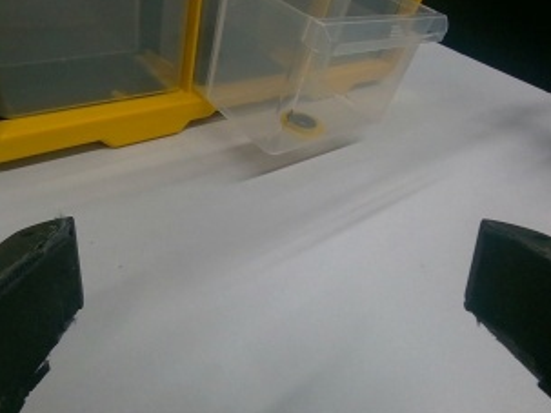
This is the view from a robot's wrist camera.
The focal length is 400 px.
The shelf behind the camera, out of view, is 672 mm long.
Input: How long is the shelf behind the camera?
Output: The shelf behind the camera is 672 mm long.
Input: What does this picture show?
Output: Two dark gripper fingers are in front of a yellow-framed storage unit with a clear plastic drawer pulled out, on a white surface.
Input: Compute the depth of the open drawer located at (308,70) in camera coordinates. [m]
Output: 0.207 m
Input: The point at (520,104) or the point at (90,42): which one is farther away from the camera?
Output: the point at (520,104)
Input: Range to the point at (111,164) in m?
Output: 0.232 m
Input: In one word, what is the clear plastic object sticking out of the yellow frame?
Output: Drawer
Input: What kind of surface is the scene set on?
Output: It is set on a plain white surface.
